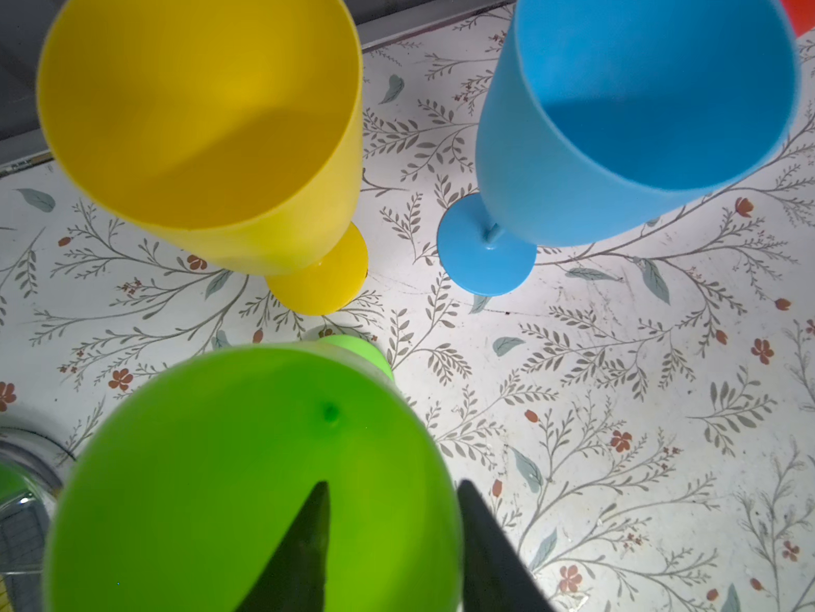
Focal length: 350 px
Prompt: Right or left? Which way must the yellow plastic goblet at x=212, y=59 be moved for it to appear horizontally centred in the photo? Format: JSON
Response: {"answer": "right"}

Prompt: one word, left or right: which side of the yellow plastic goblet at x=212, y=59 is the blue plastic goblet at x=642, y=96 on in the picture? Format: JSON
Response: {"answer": "right"}

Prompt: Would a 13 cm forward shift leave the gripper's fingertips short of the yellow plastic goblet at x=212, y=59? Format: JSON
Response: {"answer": false}

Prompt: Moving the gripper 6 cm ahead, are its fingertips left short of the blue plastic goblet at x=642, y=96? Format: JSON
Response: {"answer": true}

